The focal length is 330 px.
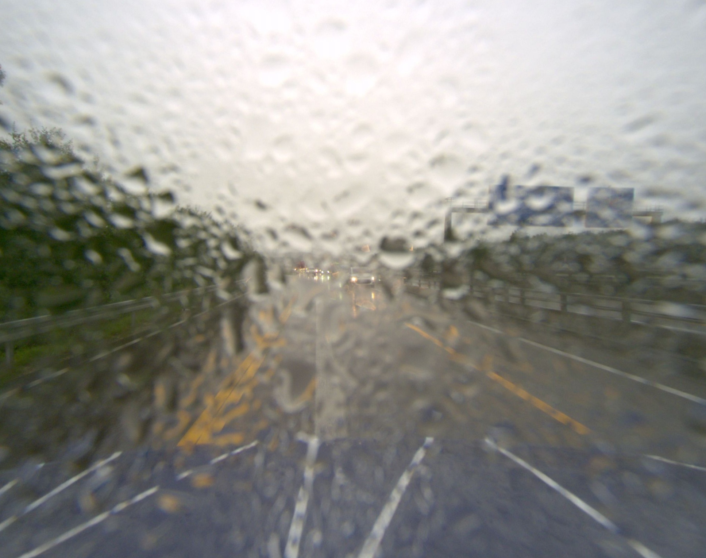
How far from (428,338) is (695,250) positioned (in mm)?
43980

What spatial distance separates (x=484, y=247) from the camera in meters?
81.1

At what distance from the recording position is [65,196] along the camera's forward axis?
12.0m

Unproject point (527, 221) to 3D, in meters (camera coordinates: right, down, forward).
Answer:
(17.99, -6.05, 37.15)

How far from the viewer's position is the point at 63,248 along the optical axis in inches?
412

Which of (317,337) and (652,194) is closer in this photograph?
(317,337)

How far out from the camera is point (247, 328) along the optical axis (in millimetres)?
9150

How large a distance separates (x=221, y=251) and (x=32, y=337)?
29.3 meters

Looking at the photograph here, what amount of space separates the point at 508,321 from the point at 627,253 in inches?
1830

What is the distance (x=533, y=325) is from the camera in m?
8.85

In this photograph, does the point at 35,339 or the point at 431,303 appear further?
the point at 431,303

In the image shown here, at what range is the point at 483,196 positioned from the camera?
3660cm

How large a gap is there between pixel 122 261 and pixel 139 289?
1659 mm

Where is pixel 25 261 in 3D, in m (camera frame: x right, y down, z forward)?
(-9.78, -0.49, 8.86)

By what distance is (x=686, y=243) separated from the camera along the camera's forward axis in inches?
1513

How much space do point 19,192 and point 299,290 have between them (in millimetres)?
16615

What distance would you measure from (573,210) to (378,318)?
3535cm

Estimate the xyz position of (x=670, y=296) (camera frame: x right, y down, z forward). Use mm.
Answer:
(11458, 624, 13538)

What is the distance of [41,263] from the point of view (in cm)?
931

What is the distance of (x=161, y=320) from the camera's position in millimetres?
10717

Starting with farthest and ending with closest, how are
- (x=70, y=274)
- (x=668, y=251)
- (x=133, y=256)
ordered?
(x=668, y=251) > (x=133, y=256) > (x=70, y=274)

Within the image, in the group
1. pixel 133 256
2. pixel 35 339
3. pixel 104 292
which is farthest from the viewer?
pixel 133 256

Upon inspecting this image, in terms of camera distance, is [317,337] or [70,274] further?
[70,274]
